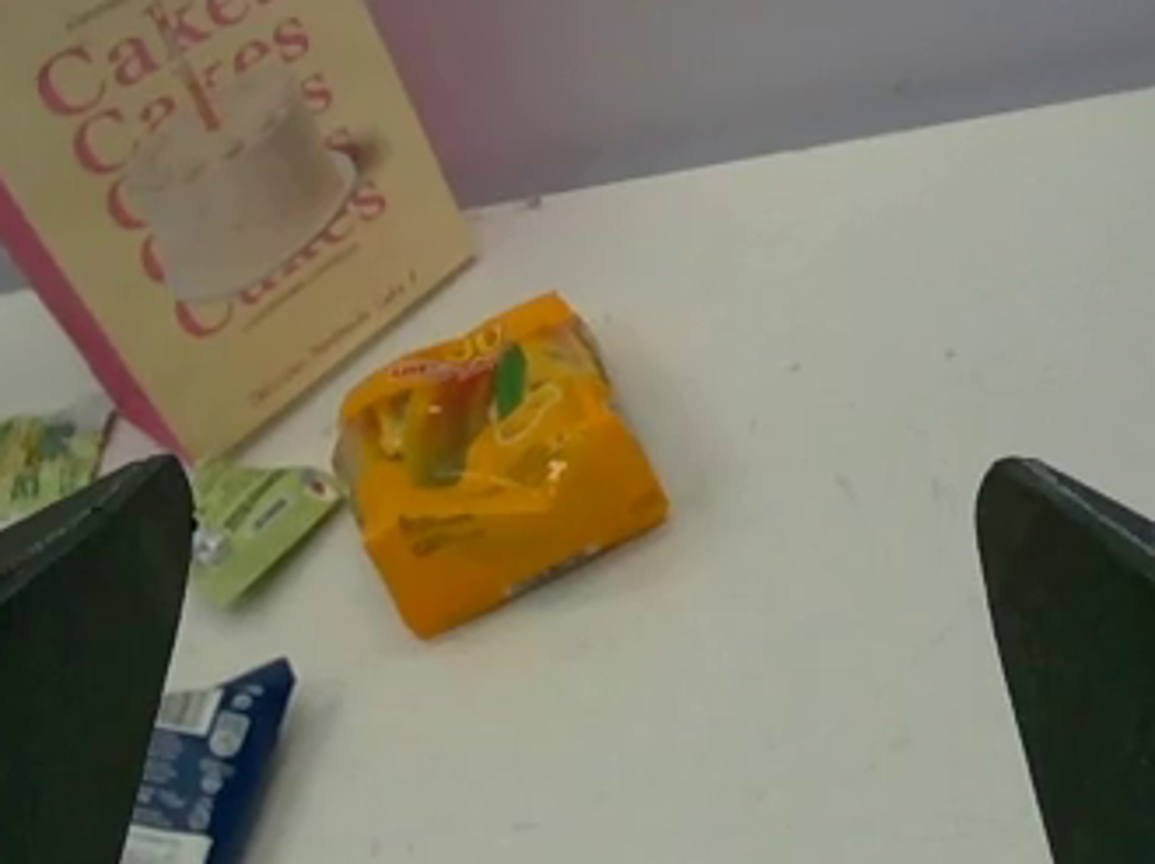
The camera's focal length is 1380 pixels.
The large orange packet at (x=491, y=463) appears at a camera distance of 61.3 centimetres.
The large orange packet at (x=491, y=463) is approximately 12.1 centimetres in width.
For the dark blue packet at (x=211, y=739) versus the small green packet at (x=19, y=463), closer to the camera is the dark blue packet.
